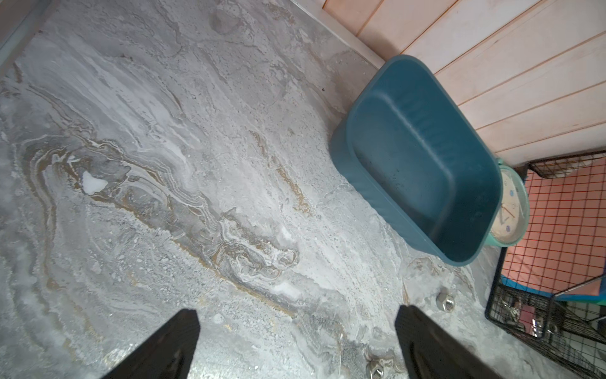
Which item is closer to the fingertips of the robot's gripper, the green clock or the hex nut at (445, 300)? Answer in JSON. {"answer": "hex nut"}
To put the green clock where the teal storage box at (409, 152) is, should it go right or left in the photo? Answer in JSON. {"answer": "left"}
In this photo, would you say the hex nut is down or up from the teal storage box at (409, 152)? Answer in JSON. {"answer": "down"}
